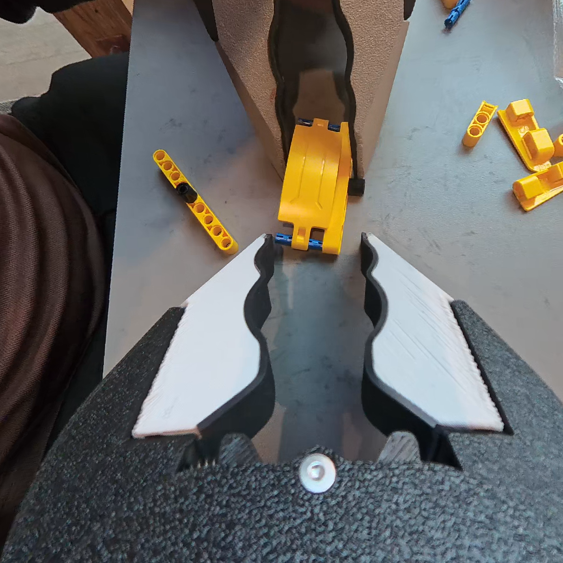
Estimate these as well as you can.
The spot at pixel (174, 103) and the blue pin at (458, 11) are 7 inches apart.
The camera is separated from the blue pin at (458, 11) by 6 inches.
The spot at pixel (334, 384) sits 6 inches from the camera.
